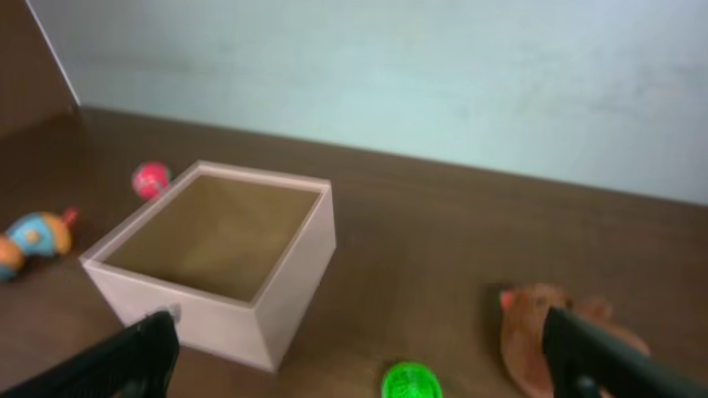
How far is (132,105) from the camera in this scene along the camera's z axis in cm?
86.5

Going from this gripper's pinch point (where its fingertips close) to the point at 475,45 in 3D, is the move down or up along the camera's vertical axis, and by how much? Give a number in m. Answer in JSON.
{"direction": "up", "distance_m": 0.266}

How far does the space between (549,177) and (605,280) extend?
0.749ft

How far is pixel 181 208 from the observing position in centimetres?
45.1

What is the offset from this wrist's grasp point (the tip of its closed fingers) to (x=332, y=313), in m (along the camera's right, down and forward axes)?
(-0.021, 0.097, 0.313)

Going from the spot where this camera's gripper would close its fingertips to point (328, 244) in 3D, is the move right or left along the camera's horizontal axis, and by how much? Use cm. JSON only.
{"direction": "left", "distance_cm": 2.9}

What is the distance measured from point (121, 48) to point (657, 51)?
966 millimetres

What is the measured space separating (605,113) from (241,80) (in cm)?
64.1

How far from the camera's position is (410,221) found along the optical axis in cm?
52.8

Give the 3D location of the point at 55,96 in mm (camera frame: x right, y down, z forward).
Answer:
(-746, -256, 899)

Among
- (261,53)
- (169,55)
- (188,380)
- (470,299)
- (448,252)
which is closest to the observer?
(188,380)

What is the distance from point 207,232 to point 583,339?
47.9cm

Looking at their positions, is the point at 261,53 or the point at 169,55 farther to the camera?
the point at 169,55

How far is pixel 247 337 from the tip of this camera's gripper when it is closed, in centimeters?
26.4

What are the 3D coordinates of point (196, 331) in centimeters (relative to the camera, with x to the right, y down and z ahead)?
(-15.1, 13.0, 34.9)

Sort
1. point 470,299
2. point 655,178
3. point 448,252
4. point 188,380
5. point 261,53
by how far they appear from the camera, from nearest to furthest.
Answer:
point 188,380, point 470,299, point 448,252, point 655,178, point 261,53

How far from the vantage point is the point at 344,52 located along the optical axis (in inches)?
24.34

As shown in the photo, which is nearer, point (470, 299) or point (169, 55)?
point (470, 299)

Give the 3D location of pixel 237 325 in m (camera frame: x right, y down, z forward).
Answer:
(-0.100, 0.113, 0.315)

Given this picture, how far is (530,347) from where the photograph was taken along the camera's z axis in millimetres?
306

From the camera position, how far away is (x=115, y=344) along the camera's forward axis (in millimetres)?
72

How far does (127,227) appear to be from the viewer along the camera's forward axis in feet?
1.258

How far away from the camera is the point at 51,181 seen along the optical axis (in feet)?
2.111

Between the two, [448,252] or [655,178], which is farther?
[655,178]

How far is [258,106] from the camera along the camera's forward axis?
2.444 ft

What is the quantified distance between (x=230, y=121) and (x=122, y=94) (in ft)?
0.983

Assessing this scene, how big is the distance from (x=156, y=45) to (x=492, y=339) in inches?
31.90
